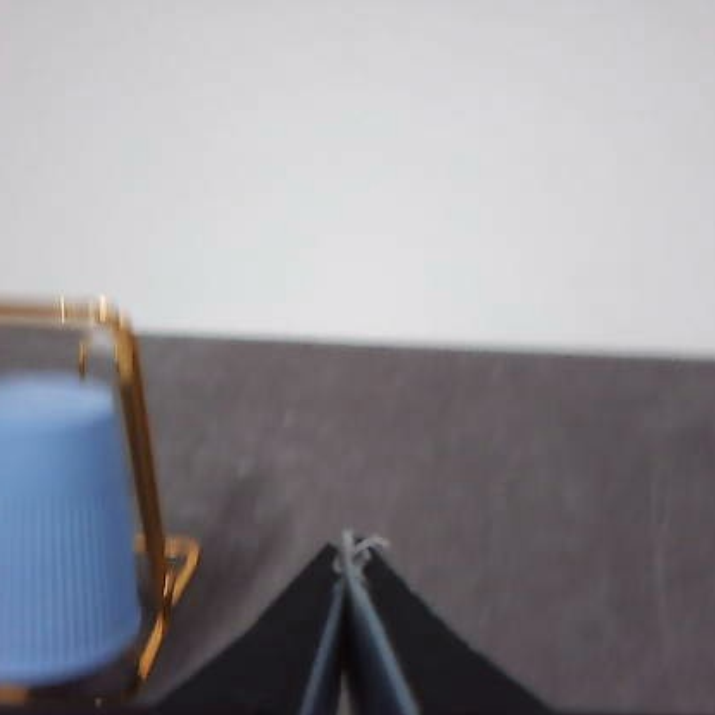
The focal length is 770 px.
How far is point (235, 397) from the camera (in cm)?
65.8
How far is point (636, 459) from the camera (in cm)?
57.3
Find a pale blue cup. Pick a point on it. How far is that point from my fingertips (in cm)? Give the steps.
Where the fingertips would meet: at (354, 560), depth ≈ 13.4 cm
Pale blue cup: at (40, 586), depth ≈ 30.0 cm
Ahead = object depth − fingertip depth = 30.0 − 13.4 = 16.6 cm
Right of the fingertips ≈ -12.1 cm
Down from the fingertips ≈ 4.2 cm
Straight-line distance = √(ahead² + right² + down²) = √(16.6² + (-12.1)² + 4.2²) = 21.0 cm
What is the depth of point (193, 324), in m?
0.80
